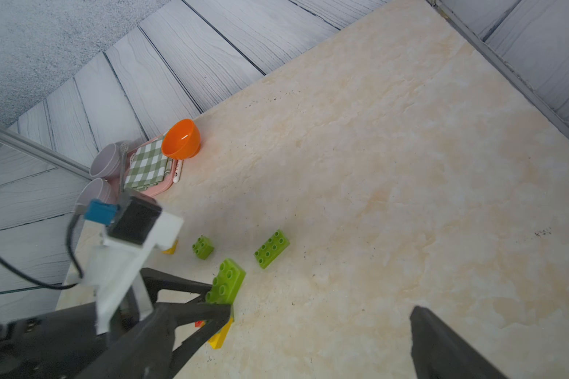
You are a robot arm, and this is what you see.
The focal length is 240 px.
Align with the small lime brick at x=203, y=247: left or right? left
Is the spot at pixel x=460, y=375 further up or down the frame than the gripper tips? down
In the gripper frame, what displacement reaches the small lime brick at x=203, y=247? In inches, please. 7.0 left / 9.8 down / 12.1 forward
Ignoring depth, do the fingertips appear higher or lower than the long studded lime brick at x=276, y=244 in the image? lower
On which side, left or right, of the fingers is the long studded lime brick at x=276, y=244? left
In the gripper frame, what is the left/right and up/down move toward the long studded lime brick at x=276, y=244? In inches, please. 1.2 left / 7.8 down
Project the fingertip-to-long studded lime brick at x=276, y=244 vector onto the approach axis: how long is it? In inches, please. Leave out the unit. 10.3
